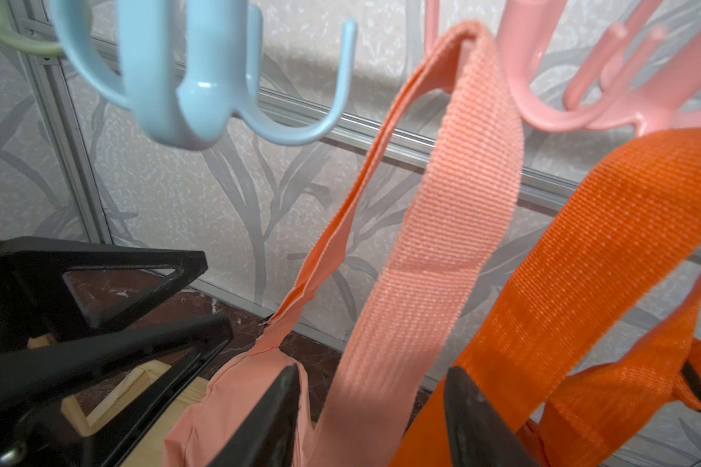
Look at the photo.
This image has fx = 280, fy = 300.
Input: If you covered the right half of this photo with your hand, would most of the blue hook still be visible?
A: yes
B: no
Output: A
Input: If the blue hook is the target, is a leftward correction in the camera view the wrong move?
A: no
B: yes
Output: A
